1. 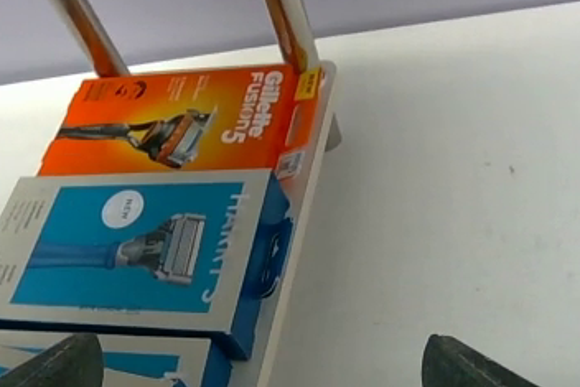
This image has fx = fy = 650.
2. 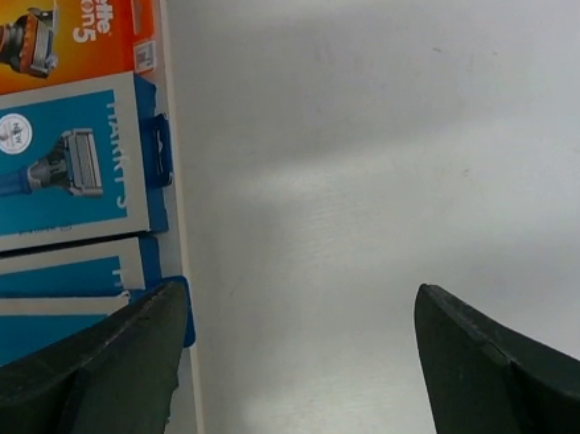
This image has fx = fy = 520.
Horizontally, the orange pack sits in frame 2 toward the left.
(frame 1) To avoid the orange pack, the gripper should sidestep right.
